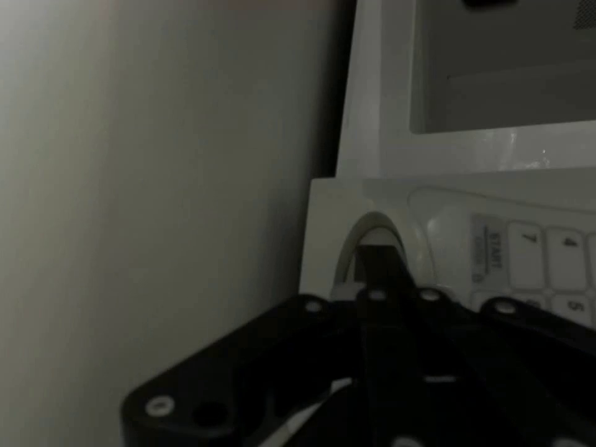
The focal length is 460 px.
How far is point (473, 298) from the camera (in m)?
0.159
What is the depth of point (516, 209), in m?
0.166
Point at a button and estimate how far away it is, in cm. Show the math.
Pixel: (526, 255)
Endpoints: (525, 223), (527, 288)
Size in pixels = √((527 − 525)² + (288 − 223)²) = 65 px
Actual size ≈ 2.3 cm
Depth = focal length × actual size ÷ size in pixels = 460 × 2.3 ÷ 65 = 16.3 cm
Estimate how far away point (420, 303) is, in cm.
12.2
